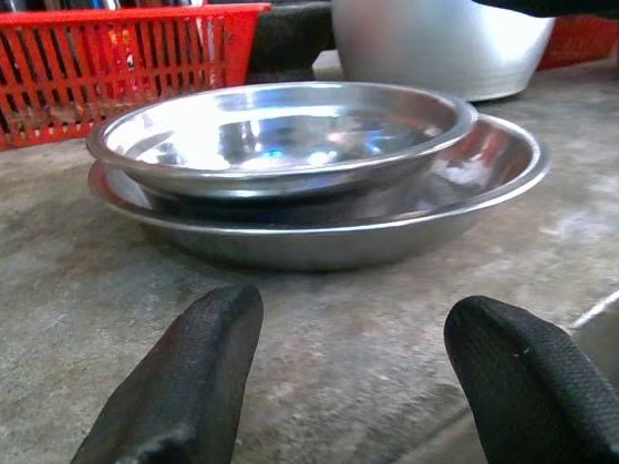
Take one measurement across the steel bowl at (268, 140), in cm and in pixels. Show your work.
True span ≈ 12.9 cm
Endpoints: (90, 149), (467, 131)
Apparent span = √((467 − 90)² + (149 − 131)²) = 377 px
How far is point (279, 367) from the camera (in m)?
0.119
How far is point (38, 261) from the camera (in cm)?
17.5
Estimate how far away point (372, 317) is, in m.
0.136
